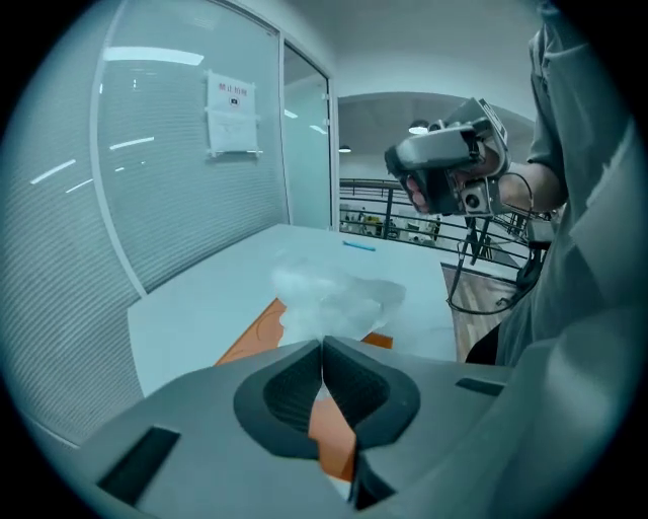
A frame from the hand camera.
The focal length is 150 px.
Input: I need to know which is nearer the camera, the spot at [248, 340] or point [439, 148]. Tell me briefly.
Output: I'd say point [439, 148].
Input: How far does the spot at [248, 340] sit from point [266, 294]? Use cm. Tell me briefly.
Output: 21.3 cm
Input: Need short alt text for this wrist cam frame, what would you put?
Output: Gripper over a white table beside a glass partition
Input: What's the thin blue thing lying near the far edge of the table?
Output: Looks like a pen or marker
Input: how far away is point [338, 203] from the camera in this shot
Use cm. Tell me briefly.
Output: 202.3 cm.
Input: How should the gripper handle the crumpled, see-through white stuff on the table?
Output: Pinch a fold gently and lift slowly
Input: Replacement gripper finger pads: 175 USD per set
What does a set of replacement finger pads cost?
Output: 175 USD
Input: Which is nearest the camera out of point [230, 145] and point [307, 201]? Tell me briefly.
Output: Point [230, 145] is nearer the lens.
